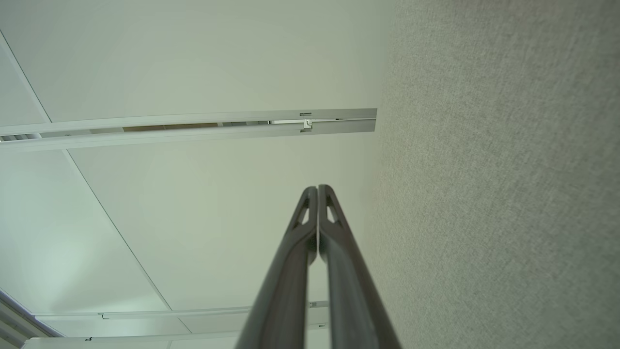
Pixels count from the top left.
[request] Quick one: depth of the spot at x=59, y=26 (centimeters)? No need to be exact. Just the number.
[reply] 57
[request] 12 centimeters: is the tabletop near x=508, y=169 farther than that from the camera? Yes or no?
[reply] yes
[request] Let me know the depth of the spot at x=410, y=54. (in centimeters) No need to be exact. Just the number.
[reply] 27
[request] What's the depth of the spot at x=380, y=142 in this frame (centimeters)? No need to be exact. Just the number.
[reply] 39
